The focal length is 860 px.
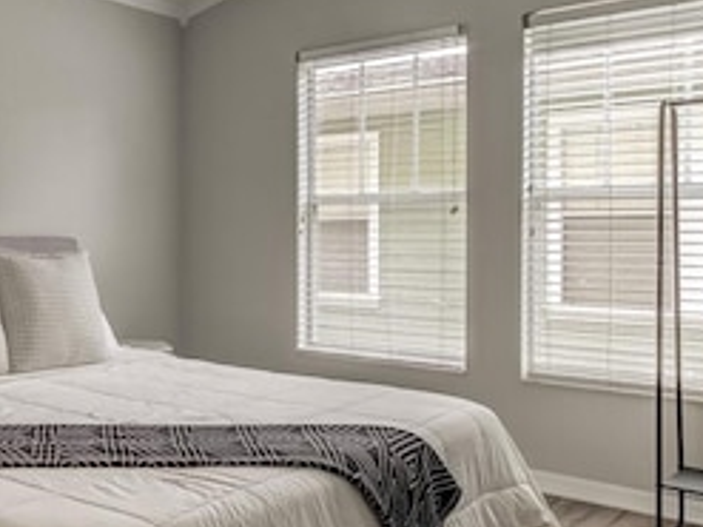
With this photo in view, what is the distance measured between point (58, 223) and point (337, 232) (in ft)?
4.96

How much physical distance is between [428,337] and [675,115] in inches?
58.6

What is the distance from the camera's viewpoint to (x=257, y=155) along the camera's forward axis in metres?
4.97

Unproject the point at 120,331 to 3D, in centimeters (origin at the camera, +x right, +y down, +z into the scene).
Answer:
(-134, 40, 485)

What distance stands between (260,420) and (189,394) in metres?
0.46

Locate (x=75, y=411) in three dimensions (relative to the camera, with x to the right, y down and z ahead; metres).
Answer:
(-0.88, 0.47, 2.64)

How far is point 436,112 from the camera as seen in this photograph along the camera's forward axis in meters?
4.43

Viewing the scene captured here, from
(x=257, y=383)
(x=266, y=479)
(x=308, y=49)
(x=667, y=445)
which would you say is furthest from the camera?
(x=308, y=49)

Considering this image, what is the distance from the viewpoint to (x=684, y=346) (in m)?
3.96

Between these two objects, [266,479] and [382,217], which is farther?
[382,217]

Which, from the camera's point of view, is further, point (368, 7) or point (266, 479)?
point (368, 7)

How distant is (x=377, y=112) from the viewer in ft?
15.1

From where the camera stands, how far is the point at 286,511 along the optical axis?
1.99 meters

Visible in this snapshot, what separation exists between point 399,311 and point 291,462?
8.05ft

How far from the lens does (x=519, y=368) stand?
4.24m

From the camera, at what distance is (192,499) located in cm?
185

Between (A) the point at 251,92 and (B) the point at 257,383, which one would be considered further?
(A) the point at 251,92

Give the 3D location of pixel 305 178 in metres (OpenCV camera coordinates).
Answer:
(-0.28, -0.48, 4.83)

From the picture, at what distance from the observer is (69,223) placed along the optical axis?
448cm

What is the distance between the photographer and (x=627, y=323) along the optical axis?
405cm

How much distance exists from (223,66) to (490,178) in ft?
5.88

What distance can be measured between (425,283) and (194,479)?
2.63 m

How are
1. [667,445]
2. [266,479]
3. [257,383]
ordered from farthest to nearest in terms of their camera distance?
[667,445] → [257,383] → [266,479]
